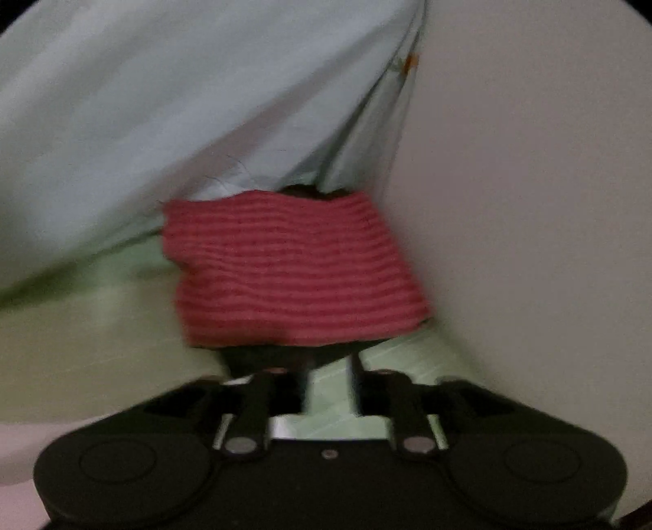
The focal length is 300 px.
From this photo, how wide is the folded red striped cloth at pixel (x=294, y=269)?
roughly 9.8 inches
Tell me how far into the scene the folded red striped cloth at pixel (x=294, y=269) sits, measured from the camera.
roughly 11.8 inches
